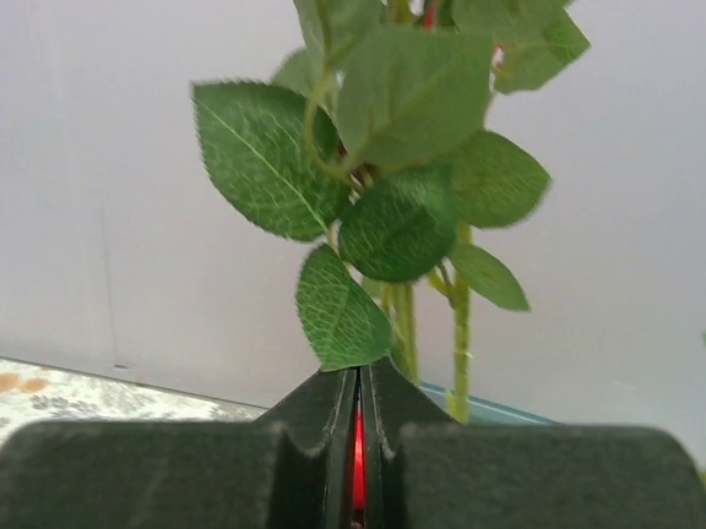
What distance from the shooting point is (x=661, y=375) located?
52.9cm

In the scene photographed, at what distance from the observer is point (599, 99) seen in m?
0.430

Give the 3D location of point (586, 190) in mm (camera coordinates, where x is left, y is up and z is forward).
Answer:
(-227, 72, 463)

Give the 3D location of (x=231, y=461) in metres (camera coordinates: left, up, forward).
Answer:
(0.008, -0.013, 0.032)

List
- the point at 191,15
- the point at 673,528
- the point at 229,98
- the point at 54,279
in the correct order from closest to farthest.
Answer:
the point at 673,528 → the point at 229,98 → the point at 191,15 → the point at 54,279

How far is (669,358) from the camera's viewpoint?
1.704 feet

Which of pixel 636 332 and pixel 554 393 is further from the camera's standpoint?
pixel 554 393

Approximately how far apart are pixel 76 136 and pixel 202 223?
0.161 meters

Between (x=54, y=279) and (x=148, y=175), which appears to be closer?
(x=148, y=175)

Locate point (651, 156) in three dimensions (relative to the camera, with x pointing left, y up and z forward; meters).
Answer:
(-0.277, 0.101, 0.441)

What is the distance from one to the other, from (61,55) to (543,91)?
0.473m

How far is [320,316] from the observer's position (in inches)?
4.01

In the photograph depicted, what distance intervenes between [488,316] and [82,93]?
1.615 ft

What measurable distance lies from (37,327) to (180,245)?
26.2 centimetres

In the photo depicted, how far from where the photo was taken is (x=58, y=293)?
616mm

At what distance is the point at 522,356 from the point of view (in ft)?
1.790

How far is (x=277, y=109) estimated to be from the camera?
99mm

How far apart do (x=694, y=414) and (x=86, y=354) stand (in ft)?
2.517

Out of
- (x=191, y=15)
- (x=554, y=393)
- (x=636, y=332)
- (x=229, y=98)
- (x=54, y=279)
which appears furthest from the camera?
(x=54, y=279)

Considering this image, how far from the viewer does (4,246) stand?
23.67 inches

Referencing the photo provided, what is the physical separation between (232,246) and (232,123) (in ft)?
1.522

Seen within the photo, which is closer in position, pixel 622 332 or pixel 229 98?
pixel 229 98

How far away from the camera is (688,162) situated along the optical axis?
43.8 cm
